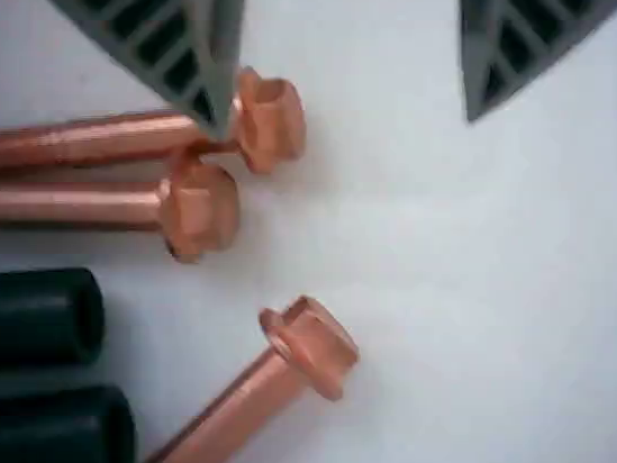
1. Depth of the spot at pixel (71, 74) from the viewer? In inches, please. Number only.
7.0
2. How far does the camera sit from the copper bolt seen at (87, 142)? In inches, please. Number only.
6.5
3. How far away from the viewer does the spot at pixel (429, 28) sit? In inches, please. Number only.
7.2
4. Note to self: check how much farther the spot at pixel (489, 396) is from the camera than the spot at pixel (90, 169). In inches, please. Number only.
1.3
